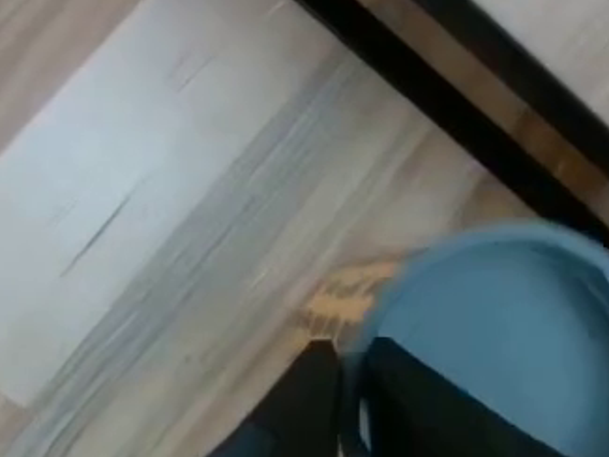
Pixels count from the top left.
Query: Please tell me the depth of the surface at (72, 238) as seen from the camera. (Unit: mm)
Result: About 150 millimetres.
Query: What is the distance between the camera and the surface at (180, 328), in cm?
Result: About 15.3 centimetres.
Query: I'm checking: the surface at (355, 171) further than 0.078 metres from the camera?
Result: Yes
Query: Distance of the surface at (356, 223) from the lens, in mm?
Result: I'd estimate 164 millimetres.
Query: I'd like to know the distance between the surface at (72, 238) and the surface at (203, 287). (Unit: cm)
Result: Straight line: 3.5 centimetres.
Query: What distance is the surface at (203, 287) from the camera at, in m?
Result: I'd say 0.155 metres.
